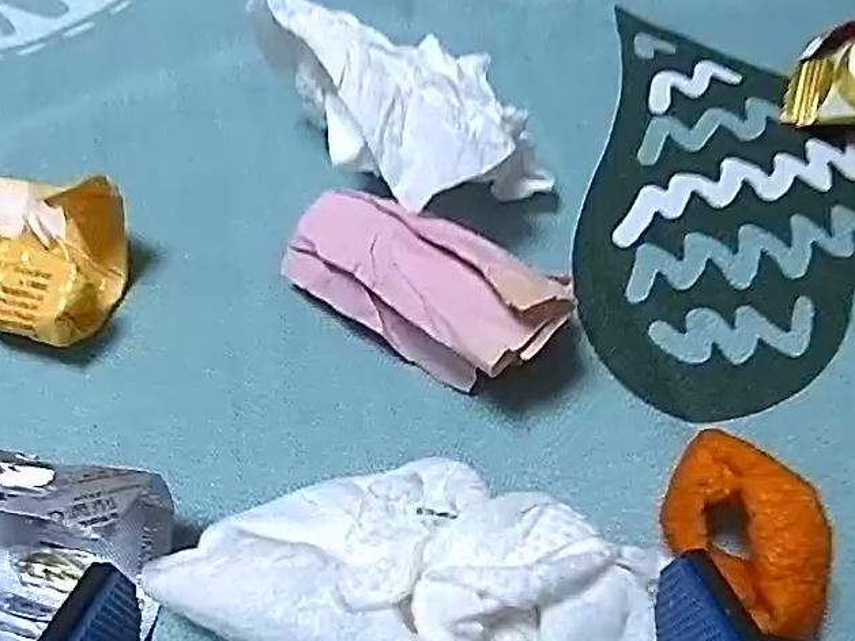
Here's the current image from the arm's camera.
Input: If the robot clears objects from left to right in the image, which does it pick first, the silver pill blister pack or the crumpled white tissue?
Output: the silver pill blister pack
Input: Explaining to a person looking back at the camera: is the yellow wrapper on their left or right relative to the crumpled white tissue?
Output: right
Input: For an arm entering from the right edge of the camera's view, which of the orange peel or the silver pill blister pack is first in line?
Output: the orange peel
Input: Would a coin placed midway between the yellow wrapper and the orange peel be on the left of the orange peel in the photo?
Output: yes
